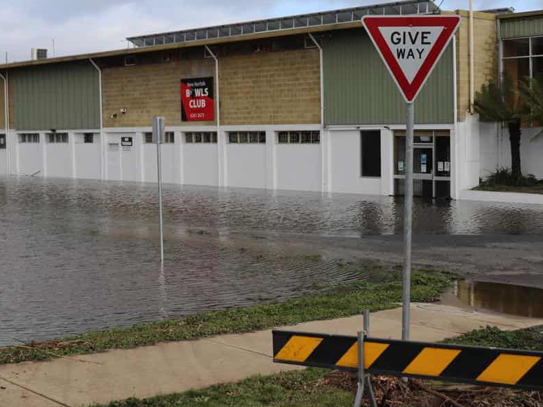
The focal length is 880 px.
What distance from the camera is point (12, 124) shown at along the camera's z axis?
57356 millimetres

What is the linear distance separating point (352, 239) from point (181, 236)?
4.19 metres

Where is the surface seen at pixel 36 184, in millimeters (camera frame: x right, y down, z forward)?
(-12114, -979, 45542)

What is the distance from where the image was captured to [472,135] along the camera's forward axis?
31956 millimetres

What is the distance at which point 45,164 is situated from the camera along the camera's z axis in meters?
54.6

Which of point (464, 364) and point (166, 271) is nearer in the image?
point (464, 364)

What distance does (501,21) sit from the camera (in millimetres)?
32755

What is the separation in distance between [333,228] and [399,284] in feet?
30.4

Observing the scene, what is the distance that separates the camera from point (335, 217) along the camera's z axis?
25646 millimetres

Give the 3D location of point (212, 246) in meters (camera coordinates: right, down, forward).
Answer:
(-1.30, 0.94, 19.25)

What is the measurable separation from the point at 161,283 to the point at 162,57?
31.1m

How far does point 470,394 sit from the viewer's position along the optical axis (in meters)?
7.12

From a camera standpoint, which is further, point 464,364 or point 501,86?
point 501,86

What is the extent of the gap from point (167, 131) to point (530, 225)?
25.3 meters

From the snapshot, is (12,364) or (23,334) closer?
(12,364)

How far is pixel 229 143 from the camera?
1623 inches

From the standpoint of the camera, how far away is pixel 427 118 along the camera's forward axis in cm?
3244

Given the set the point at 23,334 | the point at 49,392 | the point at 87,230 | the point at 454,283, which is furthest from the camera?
the point at 87,230

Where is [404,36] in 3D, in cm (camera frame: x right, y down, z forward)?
(112, -140, 732)

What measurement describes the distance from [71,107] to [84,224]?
2861cm

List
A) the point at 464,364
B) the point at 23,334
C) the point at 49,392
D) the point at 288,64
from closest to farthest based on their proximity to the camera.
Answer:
the point at 464,364
the point at 49,392
the point at 23,334
the point at 288,64

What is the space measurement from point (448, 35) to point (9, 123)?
53.8 m

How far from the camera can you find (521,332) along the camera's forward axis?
30.8 feet
